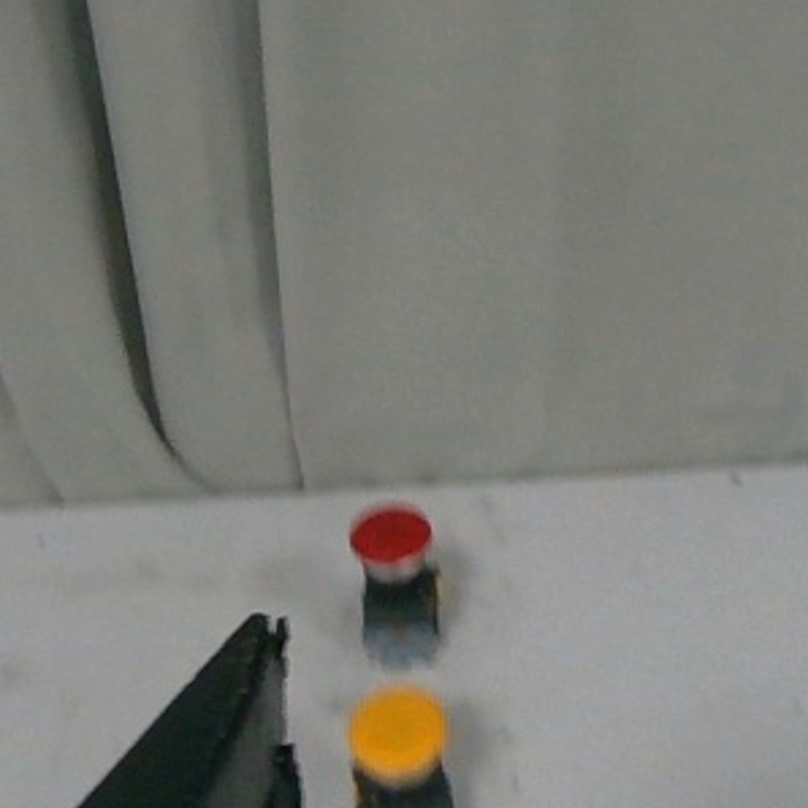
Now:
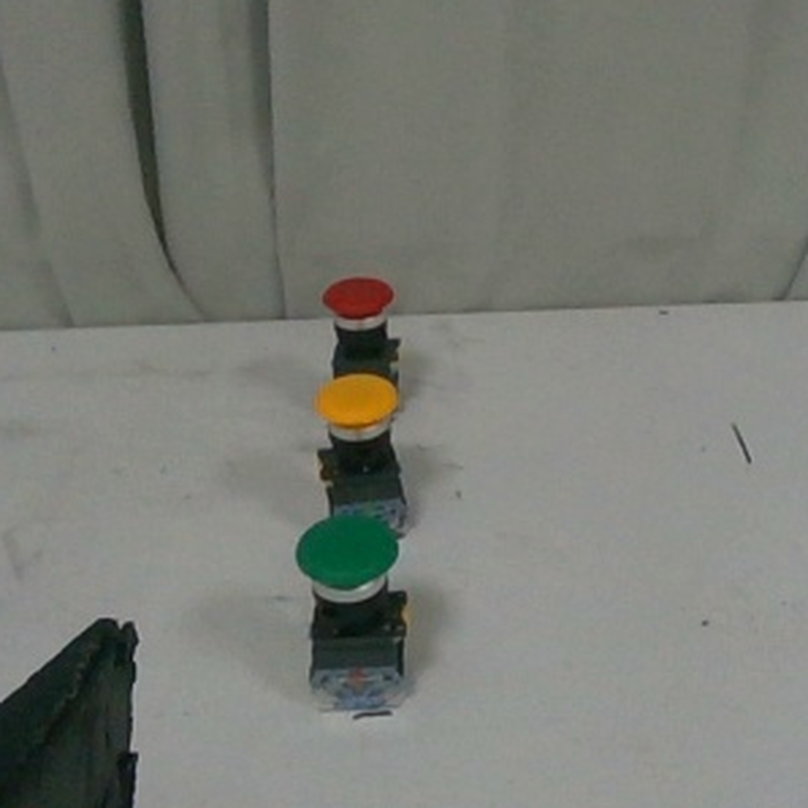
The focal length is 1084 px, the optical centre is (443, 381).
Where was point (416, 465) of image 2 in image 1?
[462, 736]
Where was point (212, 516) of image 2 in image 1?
out of view
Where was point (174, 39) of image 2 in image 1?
[161, 229]
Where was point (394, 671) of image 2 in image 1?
out of view
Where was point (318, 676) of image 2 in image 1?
out of view
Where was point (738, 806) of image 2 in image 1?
out of view
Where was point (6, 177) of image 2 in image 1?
out of view
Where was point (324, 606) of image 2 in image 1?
out of view
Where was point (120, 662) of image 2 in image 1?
on the gripper
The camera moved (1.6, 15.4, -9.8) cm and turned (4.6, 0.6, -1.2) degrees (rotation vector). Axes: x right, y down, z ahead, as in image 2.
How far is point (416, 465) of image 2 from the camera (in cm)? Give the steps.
Same point in image 1: (462, 736)
Lens distortion: small
Corrected for the turn = (462, 736) rotated by (-4.6, -0.6, 1.2) degrees = (442, 835)
Parallax in y = 835 - 465 = 370 px
Pixels from centre = 835 - 381 = 454 px
Depth = (focal length × move down - pixels from centre × move ahead) / parallax = (1084 × 15.4 - 454 × (-9.8)) / 370 = (16693.6 - (-4449.2)) / 370 = 21142.8 / 370 = 57.1 cm
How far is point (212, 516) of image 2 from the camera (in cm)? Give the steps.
Same point in image 1: out of view, so can't triangulate
Depth by eye ≈ 54.4 cm
